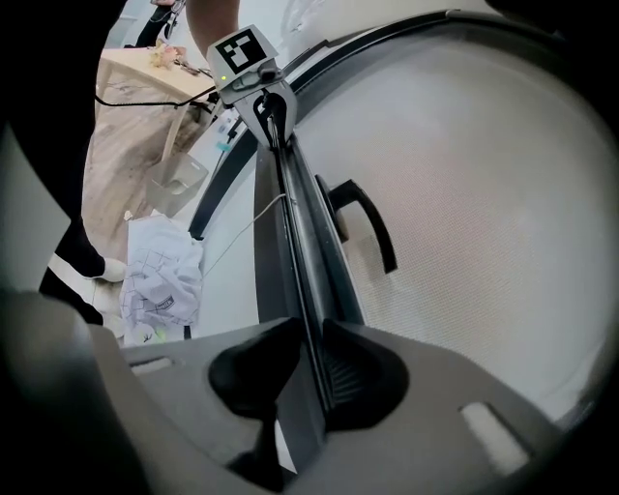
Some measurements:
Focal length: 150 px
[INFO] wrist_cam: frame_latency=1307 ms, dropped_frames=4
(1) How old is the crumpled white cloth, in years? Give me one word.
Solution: Unknown
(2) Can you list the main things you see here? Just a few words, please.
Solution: Gripper, black handle, pale panel, crumpled cloth, table, black cable, person
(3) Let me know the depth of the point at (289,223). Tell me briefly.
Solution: Around 0.147 m.
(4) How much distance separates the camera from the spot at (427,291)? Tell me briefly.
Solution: Around 0.123 m.
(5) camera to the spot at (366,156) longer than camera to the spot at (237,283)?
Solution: no
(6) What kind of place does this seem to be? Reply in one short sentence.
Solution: It looks like an indoor room with a wood-look floor.
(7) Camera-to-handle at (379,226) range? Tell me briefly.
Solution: Depth: 0.147 m.
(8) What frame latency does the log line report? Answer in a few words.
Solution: 1307 ms
